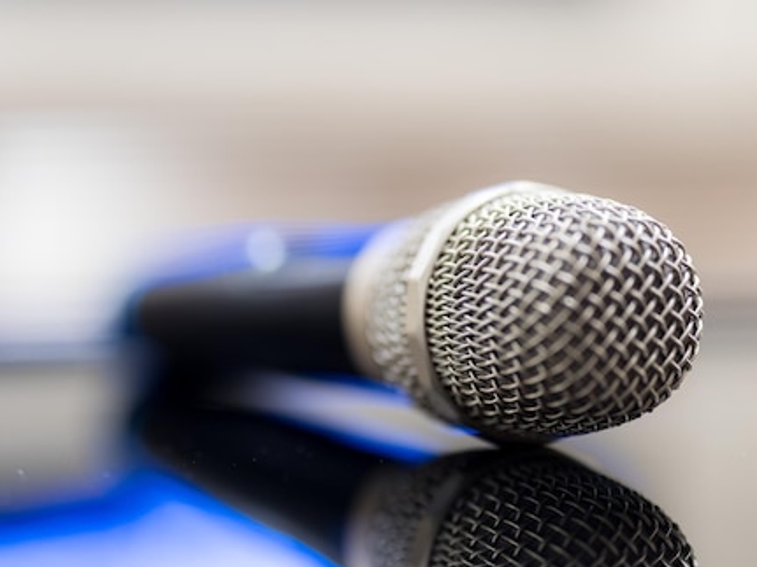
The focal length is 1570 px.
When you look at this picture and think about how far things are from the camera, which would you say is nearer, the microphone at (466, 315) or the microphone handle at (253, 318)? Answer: the microphone
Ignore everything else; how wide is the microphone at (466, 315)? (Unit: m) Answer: about 0.045 meters
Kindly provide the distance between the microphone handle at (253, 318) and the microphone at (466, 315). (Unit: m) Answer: about 0.126 meters
